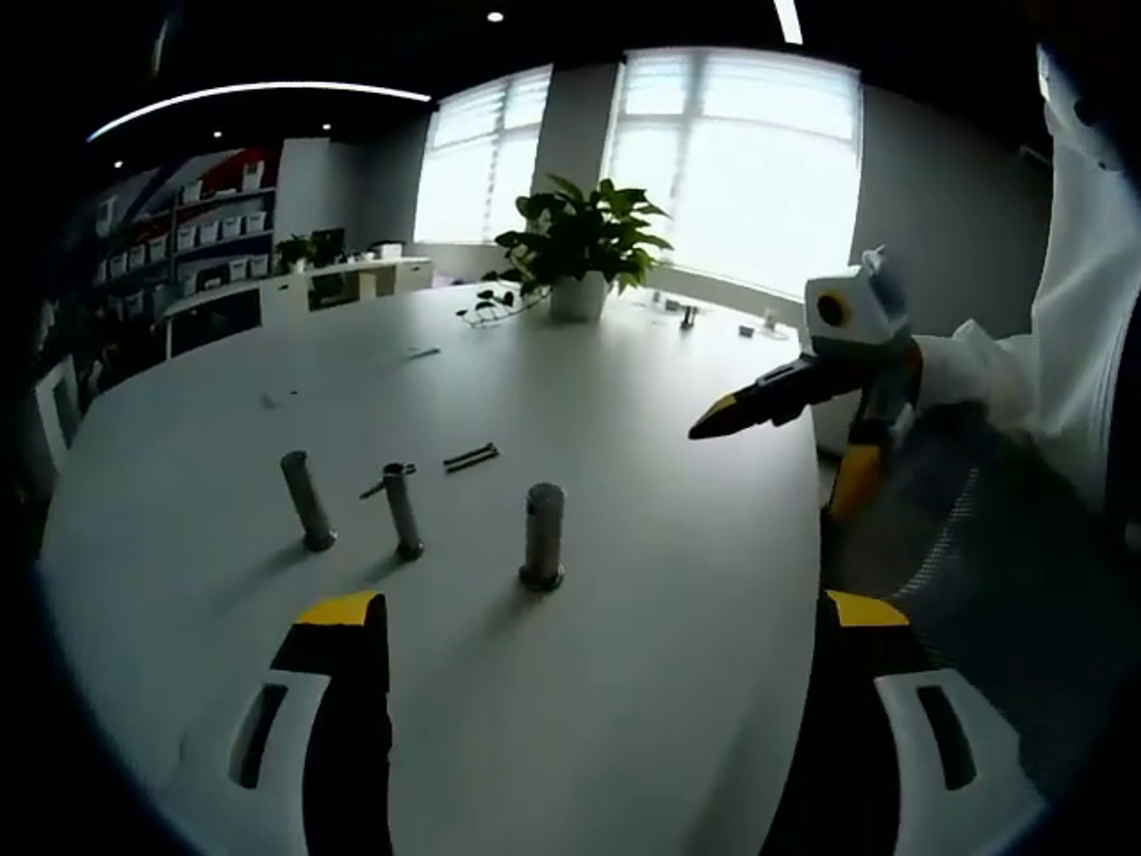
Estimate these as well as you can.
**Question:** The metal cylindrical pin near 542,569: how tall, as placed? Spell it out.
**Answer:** Seven centimetres

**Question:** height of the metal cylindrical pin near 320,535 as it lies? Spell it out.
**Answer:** Seven centimetres

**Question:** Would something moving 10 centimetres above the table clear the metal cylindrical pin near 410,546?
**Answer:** Yes

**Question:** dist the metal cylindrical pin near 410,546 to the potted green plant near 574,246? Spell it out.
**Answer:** Seventy-five centimetres

